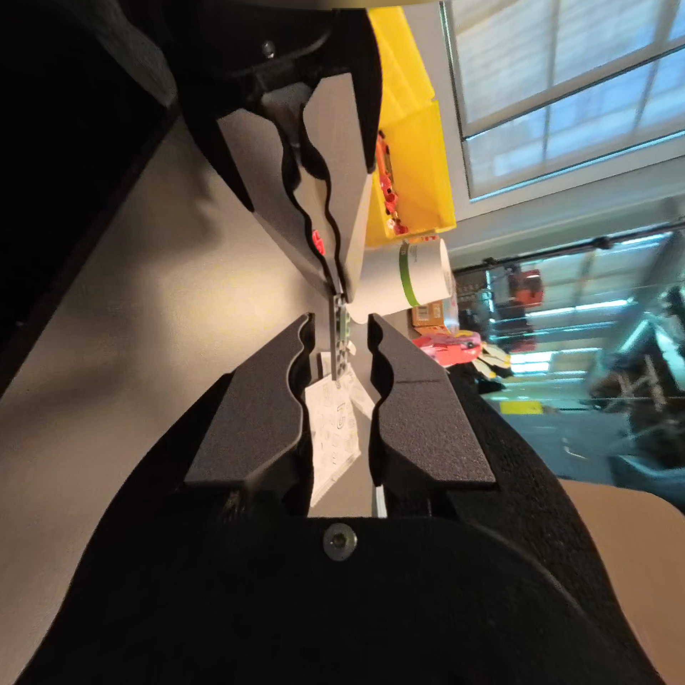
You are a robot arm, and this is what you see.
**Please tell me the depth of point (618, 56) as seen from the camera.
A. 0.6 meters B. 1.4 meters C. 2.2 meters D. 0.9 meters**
C

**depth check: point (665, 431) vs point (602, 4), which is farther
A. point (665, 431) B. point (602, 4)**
A

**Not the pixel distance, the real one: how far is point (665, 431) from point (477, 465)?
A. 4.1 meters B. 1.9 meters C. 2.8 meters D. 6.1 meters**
D

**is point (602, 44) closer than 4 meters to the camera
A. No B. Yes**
B

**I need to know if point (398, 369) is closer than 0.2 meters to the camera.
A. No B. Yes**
B

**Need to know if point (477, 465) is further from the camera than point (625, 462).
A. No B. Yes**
A

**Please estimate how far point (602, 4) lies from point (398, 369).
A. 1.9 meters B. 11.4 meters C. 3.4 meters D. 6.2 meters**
C

